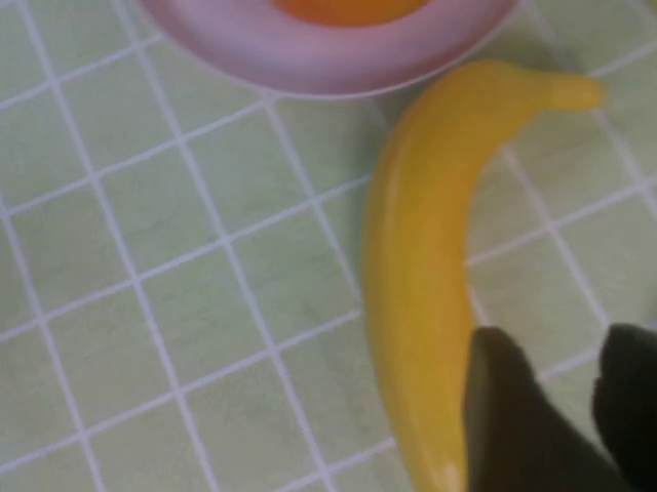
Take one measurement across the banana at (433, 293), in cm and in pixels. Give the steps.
True size ~ 14.0 cm
Edge pixels: (390, 418), (513, 66)
Size in pixels = sqrt((513 - 390)**2 + (418 - 66)**2) = 373 px
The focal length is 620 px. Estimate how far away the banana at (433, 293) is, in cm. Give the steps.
Depth = focal length * true size / size in pixels = 620 * 14.0 / 373 = 23.3 cm
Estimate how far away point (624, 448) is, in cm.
10.9
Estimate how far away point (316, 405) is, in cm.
24.4
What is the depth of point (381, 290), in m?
0.220
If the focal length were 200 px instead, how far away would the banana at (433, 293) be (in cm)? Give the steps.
Depth = focal length * true size / size in pixels = 200 * 14.0 / 373 = 7.5 cm
